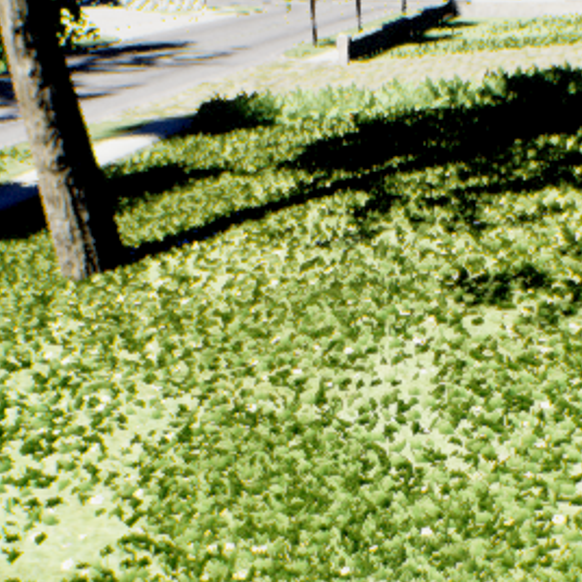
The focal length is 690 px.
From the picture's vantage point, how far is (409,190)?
1021 centimetres

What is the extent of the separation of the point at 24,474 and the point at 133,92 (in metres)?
20.4

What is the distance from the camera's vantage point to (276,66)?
28056 mm

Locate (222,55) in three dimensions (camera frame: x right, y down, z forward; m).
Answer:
(-2.52, -9.33, 31.40)

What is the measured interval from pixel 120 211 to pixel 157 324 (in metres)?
5.35

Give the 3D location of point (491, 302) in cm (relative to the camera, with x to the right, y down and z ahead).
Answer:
(194, 12, 657)

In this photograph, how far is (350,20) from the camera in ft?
141

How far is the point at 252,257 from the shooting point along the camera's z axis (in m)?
9.17

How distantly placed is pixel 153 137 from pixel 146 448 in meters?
13.7

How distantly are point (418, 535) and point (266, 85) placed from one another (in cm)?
2203

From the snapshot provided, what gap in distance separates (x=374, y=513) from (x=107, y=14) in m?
47.1

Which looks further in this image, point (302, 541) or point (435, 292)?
point (435, 292)

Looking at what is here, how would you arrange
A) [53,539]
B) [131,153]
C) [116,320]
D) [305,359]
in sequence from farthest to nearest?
[131,153]
[116,320]
[305,359]
[53,539]

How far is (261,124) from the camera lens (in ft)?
58.7

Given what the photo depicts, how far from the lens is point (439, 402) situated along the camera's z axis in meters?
5.09

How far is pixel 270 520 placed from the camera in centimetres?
423

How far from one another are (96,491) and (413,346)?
9.40 ft

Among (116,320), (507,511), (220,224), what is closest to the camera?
(507,511)

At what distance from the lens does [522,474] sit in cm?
416

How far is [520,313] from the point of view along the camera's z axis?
6.33m

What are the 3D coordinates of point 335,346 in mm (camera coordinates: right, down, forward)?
(418, 520, 6268)

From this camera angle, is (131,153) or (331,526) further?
(131,153)

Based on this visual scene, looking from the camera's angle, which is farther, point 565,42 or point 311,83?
point 565,42
